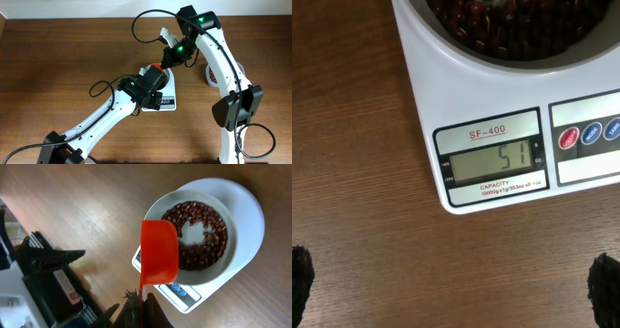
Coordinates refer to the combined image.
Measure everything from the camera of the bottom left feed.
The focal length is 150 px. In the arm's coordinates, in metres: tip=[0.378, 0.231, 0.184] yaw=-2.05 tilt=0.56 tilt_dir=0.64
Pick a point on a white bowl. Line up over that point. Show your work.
White bowl: pixel (195, 233)
Where the gripper would land: (193, 253)
Offset right in the picture ~ 0.000 m
Offset up in the picture ~ 0.029 m
Picture right, in the arm's axes = (cos(yaw), sin(yaw)) = (cos(-2.05), sin(-2.05)) = (-0.461, -0.887)
Picture up, in the arm's axes = (-sin(yaw), cos(yaw)) = (0.887, -0.461)
Move = offset right * picture right + offset up * picture up = 0.000 * (-0.461, -0.887) + 0.029 * (0.887, -0.461) = (0.026, -0.013) m
Target = tip + move = (0.378, 0.231) + (0.026, -0.013) = (0.404, 0.218) m
Length of the move = sqrt(0.026**2 + (-0.013)**2) = 0.029 m
Lined up before the move (within 0.02 m)? 0.029 >= 0.02, so no
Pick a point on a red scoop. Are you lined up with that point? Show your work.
Red scoop: pixel (159, 250)
Where the gripper would land: (193, 253)
Offset right in the picture ~ -0.002 m
Offset up in the picture ~ 0.027 m
Picture right, in the arm's axes = (cos(yaw), sin(yaw)) = (cos(-2.05), sin(-2.05)) = (-0.461, -0.887)
Picture up, in the arm's axes = (-sin(yaw), cos(yaw)) = (0.887, -0.461)
Move = offset right * picture right + offset up * picture up = -0.002 * (-0.461, -0.887) + 0.027 * (0.887, -0.461) = (0.025, -0.011) m
Target = tip + move = (0.378, 0.231) + (0.025, -0.011) = (0.403, 0.220) m
Length of the move = sqrt(0.025**2 + (-0.011)**2) = 0.027 m
Lined up (within 0.02 m)? 0.027 >= 0.02, so no
